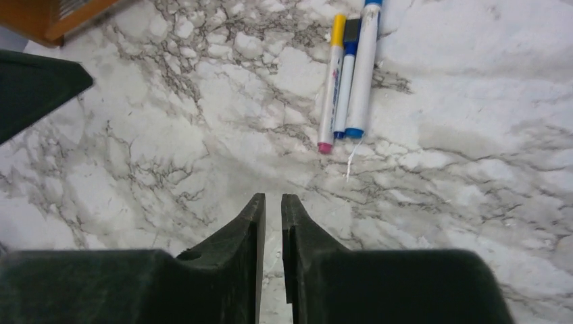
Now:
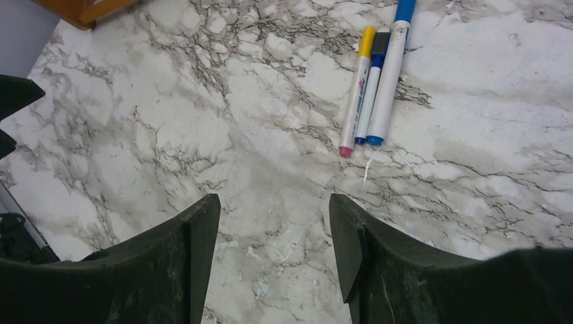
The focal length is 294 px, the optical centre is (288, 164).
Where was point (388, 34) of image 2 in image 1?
[359, 20]
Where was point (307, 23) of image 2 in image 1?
[275, 19]
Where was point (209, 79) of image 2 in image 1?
[180, 85]
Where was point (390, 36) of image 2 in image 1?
[362, 22]
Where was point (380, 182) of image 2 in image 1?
[364, 177]
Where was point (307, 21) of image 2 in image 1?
[276, 16]
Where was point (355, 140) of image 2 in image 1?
[334, 134]
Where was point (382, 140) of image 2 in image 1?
[362, 132]
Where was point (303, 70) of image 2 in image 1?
[275, 67]
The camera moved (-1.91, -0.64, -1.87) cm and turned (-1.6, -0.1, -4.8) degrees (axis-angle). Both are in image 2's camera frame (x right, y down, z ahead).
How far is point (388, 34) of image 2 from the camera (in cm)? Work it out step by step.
Match in image 1: (359, 20)
Lens distortion: small
Corrected for the turn = (359, 20) rotated by (1.6, 0.1, 4.8) degrees = (373, 16)
Shift in y = 16 - 34 = -18 px
Pixels from centre = 16 - 164 = -148 px
Depth = (focal length · move down - pixels from centre · move ahead) / shift = (294 · (-0.64) - (-148) · (-1.87)) / (-18) = (-188.16 - 276.76) / (-18) = -464.92 / (-18) = 25.8 cm
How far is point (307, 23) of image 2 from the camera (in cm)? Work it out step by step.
Match in image 1: (275, 19)
Lens distortion: small
Corrected for the turn = (275, 19) rotated by (1.6, 0.1, 4.8) degrees = (288, 8)
Shift in x = 288 - 307 = -19 px
Pixels from centre = 288 - 288 = 0 px
Depth = (focal length · move right - pixels from centre · move ahead) / shift = (294 · (-1.91) - 0 · (-1.87)) / (-19) = (-561.54 - 0) / (-19) = -561.54 / (-19) = 29.6 cm
